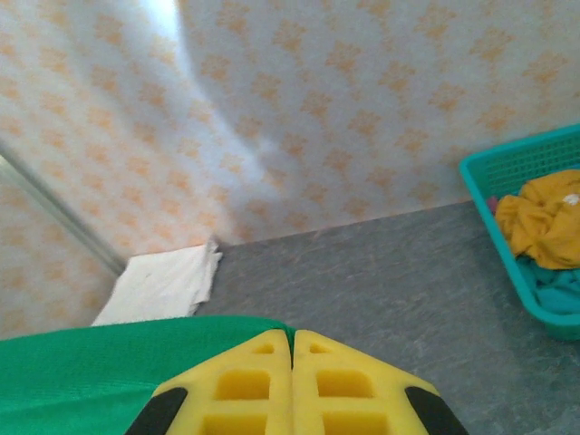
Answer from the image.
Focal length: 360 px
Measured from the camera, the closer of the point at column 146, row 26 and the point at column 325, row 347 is the point at column 325, row 347.
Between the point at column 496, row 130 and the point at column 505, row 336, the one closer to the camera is the point at column 505, row 336.
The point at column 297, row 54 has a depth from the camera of 58.1 cm.
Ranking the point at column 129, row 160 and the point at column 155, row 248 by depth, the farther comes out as the point at column 155, row 248.
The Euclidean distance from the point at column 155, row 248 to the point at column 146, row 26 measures 57.7 cm.
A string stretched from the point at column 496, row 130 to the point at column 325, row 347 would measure 66.5 cm.
